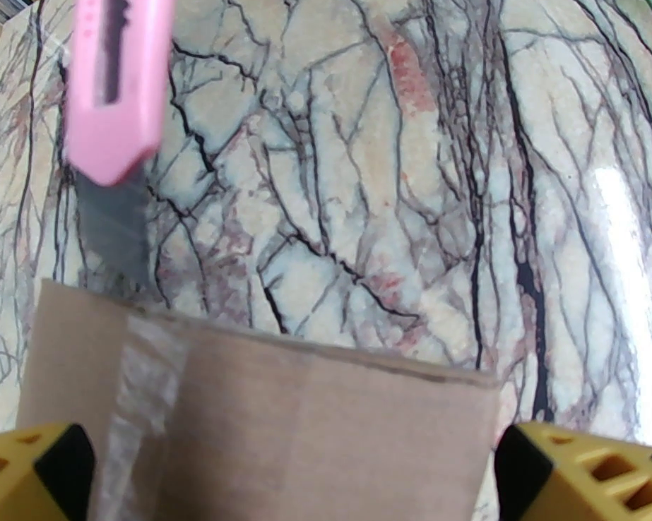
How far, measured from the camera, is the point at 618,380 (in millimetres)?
214

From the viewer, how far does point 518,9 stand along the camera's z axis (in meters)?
0.277

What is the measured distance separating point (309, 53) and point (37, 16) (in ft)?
1.332

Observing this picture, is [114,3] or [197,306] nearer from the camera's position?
[114,3]

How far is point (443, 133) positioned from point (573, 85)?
0.320 feet

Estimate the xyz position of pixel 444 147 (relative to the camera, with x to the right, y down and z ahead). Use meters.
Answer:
(0.072, -0.067, 0.271)

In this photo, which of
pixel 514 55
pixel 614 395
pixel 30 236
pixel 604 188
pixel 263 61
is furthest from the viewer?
pixel 30 236

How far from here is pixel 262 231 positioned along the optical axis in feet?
0.955

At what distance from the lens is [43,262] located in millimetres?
340

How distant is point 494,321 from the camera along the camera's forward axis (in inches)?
9.55

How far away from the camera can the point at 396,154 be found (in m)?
0.279

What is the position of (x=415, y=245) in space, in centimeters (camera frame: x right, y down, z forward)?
(5.0, -0.8, 26.4)

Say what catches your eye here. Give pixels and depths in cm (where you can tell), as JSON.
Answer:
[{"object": "taped box", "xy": [309, 476]}, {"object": "pink knife", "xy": [121, 38], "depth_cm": 9.2}]

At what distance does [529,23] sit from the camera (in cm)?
27.2

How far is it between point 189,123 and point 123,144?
257 millimetres

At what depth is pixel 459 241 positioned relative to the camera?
0.257 meters

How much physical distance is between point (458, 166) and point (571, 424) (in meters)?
0.163

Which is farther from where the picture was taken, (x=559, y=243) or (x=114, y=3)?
(x=559, y=243)
